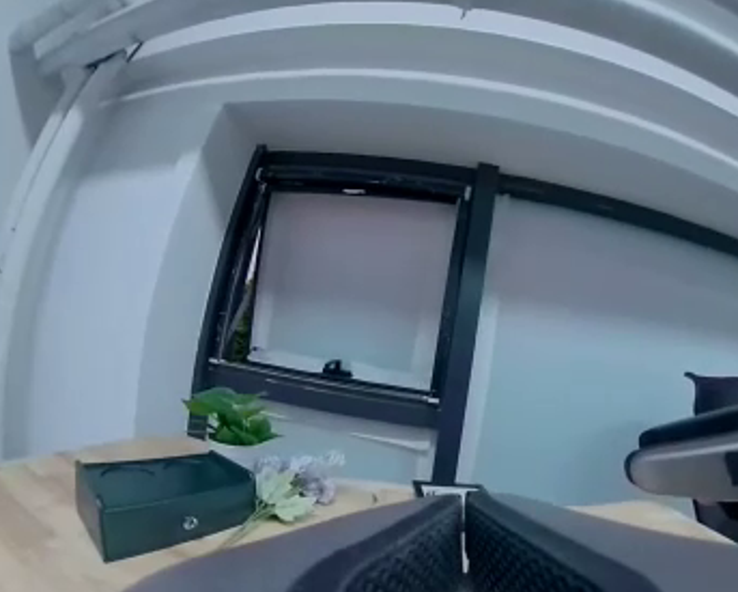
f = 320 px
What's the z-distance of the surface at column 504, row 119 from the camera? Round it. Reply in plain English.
It's 35 inches away.
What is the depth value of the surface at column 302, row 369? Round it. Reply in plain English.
About 51 inches.
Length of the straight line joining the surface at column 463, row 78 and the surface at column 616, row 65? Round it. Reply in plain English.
Around 19 inches.
